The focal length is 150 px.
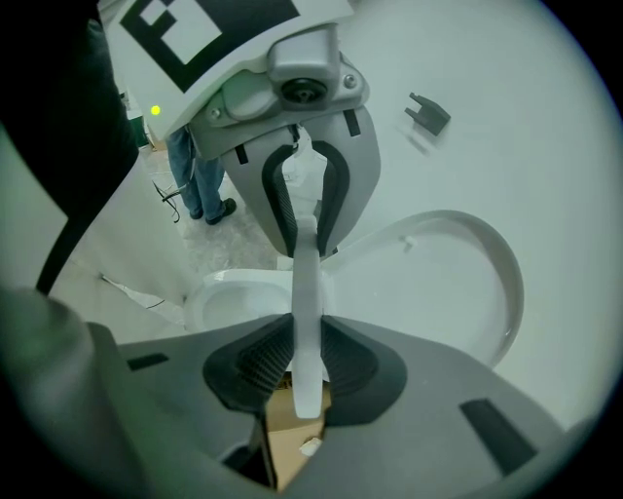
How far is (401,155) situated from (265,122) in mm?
765

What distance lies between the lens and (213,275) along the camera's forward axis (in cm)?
50.2

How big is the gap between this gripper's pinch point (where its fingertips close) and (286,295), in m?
0.520

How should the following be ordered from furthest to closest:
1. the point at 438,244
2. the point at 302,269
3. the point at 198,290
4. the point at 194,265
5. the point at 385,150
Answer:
the point at 194,265 → the point at 385,150 → the point at 198,290 → the point at 438,244 → the point at 302,269

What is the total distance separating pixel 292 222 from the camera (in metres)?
0.121

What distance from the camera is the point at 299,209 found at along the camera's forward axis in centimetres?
118.8

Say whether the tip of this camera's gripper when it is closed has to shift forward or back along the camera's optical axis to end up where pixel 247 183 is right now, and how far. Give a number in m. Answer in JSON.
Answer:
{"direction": "back", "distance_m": 0.023}

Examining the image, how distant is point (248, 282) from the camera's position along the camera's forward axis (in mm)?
547

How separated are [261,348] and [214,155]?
0.110 metres

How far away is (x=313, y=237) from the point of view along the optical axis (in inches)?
5.47

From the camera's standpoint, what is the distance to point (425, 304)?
23.3cm

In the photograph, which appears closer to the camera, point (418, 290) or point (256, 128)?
point (256, 128)

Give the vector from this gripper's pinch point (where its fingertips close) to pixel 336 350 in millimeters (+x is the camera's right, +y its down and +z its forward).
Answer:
(24, 14, -26)

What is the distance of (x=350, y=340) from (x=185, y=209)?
1525mm

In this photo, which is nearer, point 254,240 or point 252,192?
point 252,192

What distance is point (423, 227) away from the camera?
262mm

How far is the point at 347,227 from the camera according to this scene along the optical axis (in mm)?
107

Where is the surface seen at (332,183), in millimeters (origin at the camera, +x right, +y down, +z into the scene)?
(16, -42, 98)

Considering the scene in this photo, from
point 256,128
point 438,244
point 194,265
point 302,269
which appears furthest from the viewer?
point 194,265

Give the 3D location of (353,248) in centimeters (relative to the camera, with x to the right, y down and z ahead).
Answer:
(13.3, 1.1, 43.5)

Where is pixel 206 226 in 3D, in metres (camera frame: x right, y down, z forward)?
(-0.825, -0.143, 1.032)

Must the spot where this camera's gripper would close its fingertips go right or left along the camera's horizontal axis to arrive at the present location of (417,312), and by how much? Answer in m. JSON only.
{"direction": "right", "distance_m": 0.225}

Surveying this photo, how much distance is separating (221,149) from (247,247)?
1.069m

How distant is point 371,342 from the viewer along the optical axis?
0.197 ft

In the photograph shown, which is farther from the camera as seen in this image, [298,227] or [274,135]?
[298,227]

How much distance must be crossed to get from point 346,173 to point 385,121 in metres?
0.958

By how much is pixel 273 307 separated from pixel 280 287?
0.630 ft
